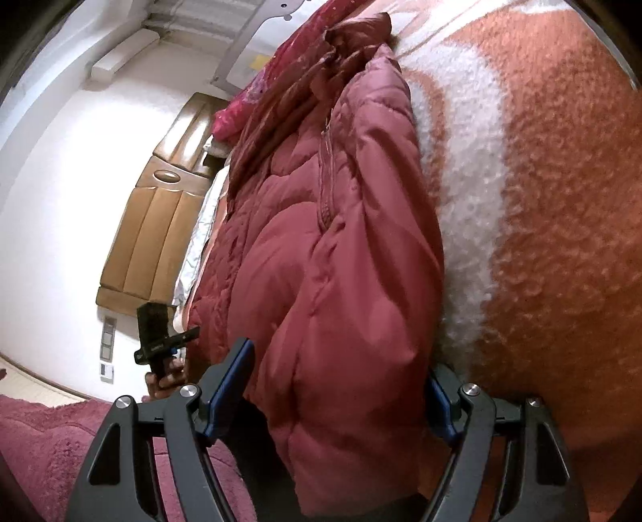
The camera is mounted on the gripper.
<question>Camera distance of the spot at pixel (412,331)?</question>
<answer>7.9 cm</answer>
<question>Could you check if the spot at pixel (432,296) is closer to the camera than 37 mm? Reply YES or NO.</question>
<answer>NO</answer>
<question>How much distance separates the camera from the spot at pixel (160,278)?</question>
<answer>118.0 cm</answer>
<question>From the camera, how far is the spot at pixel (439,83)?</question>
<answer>12.7 cm</answer>
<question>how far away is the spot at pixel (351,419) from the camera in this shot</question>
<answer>7.9 cm</answer>
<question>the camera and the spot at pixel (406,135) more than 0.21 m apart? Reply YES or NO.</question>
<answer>NO</answer>
